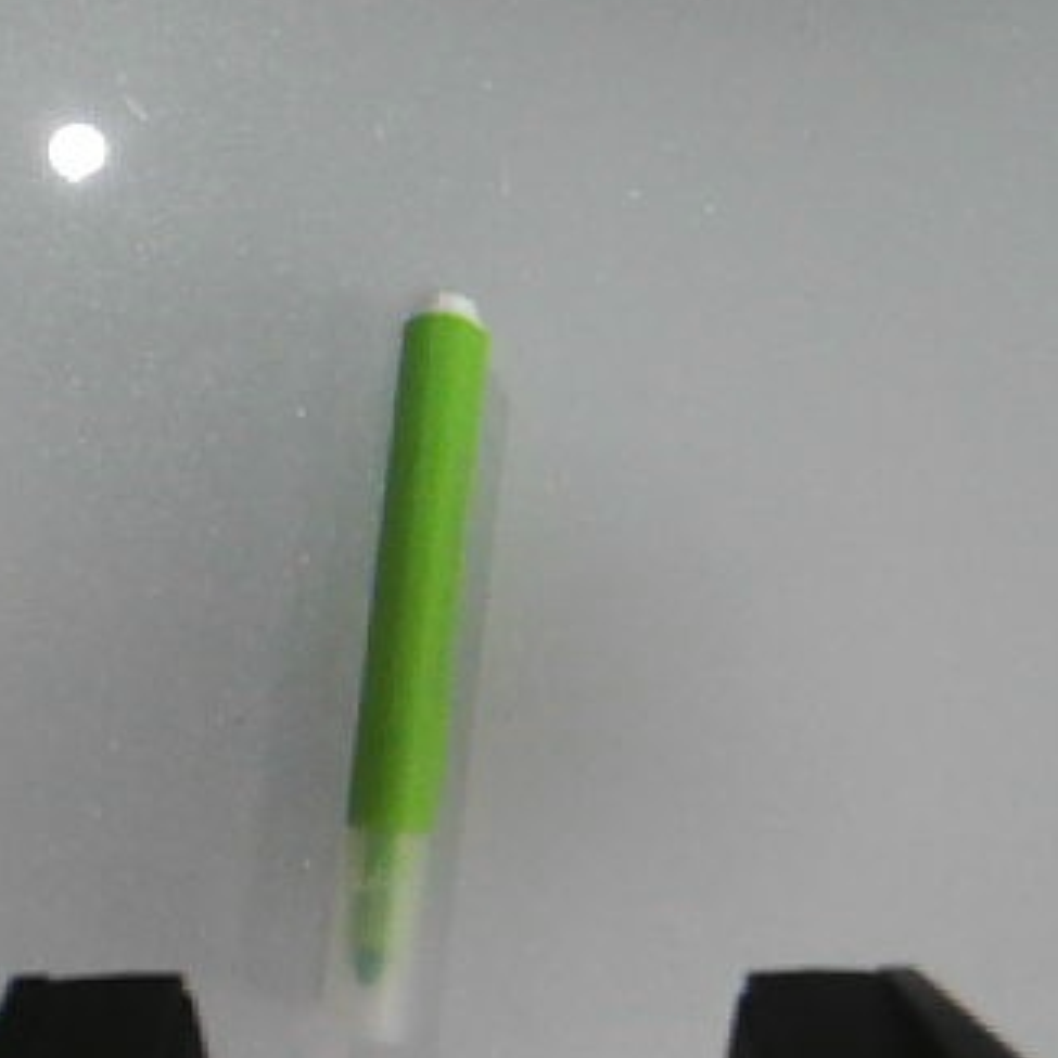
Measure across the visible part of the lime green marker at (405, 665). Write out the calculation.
Physical span ≈ 1.5 cm
Edges: (366, 662), (450, 670)
Apparent span = √((450 − 366)² + (670 − 662)²) = 84 px
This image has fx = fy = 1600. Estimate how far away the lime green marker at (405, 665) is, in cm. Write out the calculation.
Distance = focal length × physical span / apparent span = 1600 × 1.5 / 84 = 28.6 cm
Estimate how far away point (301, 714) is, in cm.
29.3
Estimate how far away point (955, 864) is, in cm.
28.5
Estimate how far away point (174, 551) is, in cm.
29.9
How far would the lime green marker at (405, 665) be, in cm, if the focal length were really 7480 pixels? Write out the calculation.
Distance = focal length × physical span / apparent span = 7480 × 1.5 / 84 = 133.6 cm
